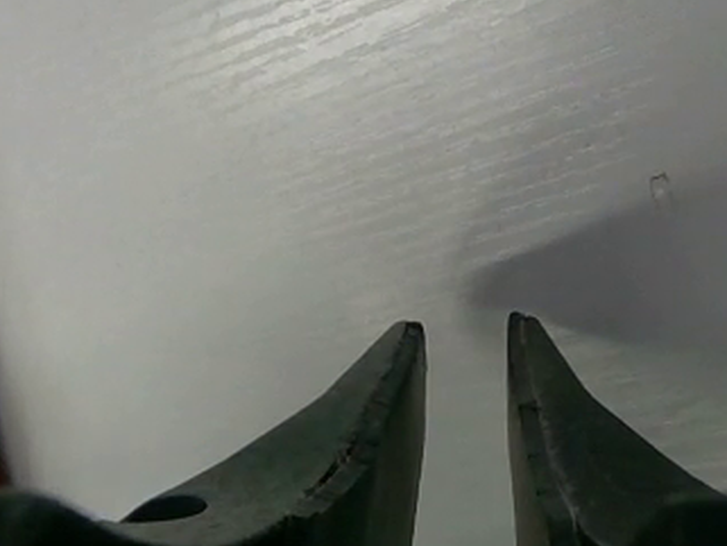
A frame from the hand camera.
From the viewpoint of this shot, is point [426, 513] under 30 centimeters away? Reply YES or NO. YES
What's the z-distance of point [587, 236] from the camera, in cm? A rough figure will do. Approximately 15 centimeters
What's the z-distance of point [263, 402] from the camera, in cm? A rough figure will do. Approximately 19 centimeters
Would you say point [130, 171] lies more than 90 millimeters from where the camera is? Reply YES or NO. YES
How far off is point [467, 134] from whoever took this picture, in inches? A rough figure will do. Approximately 6 inches
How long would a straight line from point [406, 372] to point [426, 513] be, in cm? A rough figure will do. Approximately 8 centimeters
